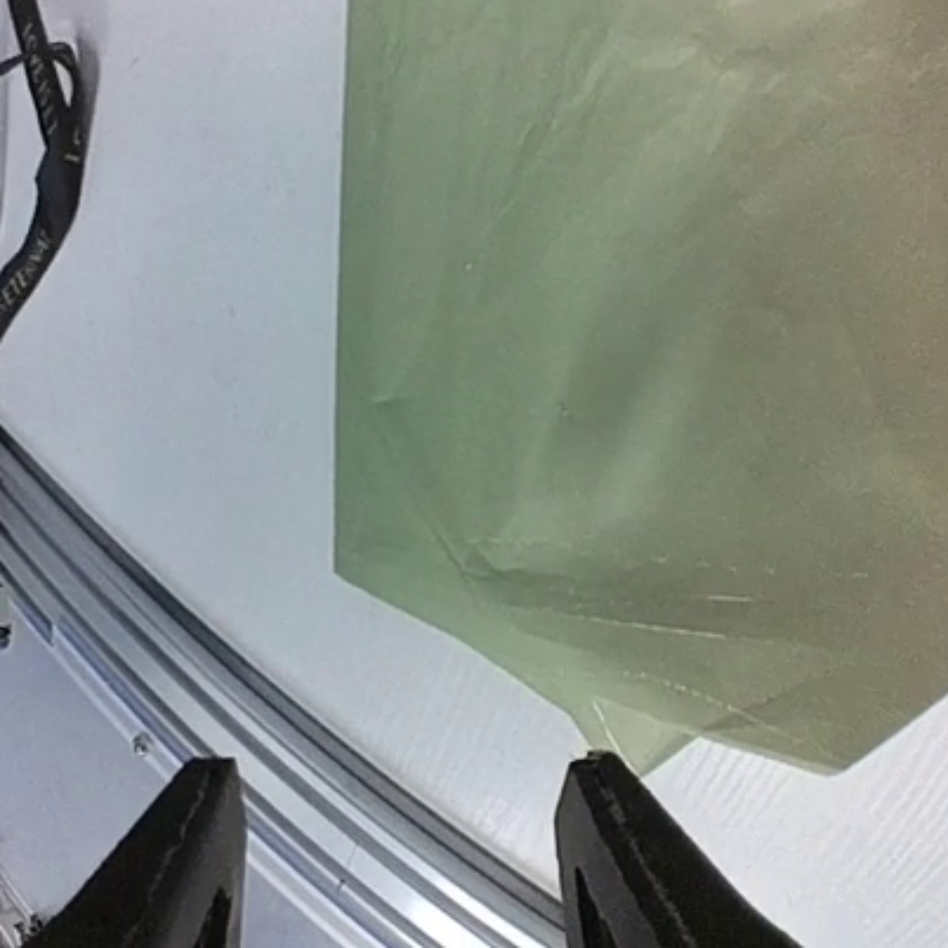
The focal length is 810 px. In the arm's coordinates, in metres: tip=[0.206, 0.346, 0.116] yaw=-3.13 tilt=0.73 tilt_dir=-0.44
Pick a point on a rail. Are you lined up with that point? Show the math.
Rail: pixel (133, 635)
Where the gripper would land if it went straight down: (715, 528)
Offset right in the picture ≈ -0.245 m
Offset up in the picture ≈ -0.103 m
Picture right, in the arm's axes = (cos(yaw), sin(yaw)) = (cos(-3.13), sin(-3.13)) = (-1.000, -0.012)
Picture up, in the arm's axes = (-sin(yaw), cos(yaw)) = (0.012, -1.000)
Move = offset right × picture right + offset up × picture up = -0.245 × (-1.000, -0.012) + (-0.103) × (0.012, -1.000) = (0.244, 0.106) m
New position = tip + move = (0.206, 0.346) + (0.244, 0.106) = (0.450, 0.452) m
Distance to move = √(0.244² + 0.106²) = 0.266 m
Lined up (within 0.02 m)? 0.266 ≥ 0.02, so no
